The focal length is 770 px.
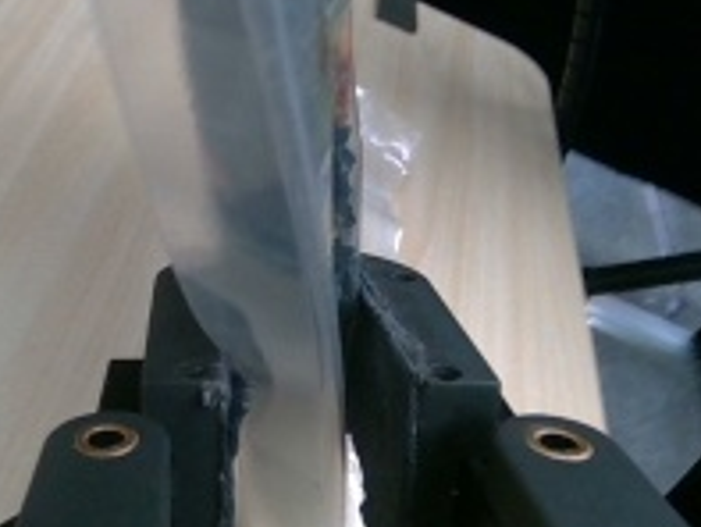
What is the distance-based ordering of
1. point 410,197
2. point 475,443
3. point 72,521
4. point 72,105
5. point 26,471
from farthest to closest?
point 410,197 > point 72,105 > point 26,471 > point 475,443 > point 72,521

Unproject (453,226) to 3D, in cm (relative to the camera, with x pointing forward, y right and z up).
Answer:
(28.1, 3.5, 1.3)

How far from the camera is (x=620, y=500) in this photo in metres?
0.068

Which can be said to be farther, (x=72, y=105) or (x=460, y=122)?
(x=460, y=122)

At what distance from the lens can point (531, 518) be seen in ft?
0.218

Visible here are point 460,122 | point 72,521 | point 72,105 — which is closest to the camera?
point 72,521

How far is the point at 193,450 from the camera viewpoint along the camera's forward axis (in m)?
0.078

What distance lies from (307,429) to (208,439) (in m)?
0.020

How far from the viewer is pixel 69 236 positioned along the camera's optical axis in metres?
0.194

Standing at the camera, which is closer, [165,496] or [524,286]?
[165,496]

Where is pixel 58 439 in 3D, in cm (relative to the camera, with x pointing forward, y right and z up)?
(6.7, -2.7, -1.6)

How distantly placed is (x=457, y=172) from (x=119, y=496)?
258 millimetres

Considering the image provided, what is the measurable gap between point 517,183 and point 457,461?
0.254 m

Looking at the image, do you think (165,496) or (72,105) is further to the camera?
(72,105)

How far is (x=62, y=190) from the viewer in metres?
0.203

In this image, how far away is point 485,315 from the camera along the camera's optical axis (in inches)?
10.10

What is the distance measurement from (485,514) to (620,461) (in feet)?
0.044

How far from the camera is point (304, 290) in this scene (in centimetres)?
8.8

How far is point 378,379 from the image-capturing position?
90mm

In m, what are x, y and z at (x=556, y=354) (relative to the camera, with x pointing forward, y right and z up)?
(0.260, 0.064, -0.029)

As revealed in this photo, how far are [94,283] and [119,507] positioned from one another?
0.137m

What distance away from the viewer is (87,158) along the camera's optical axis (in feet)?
0.710

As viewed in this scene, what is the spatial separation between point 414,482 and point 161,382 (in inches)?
1.10
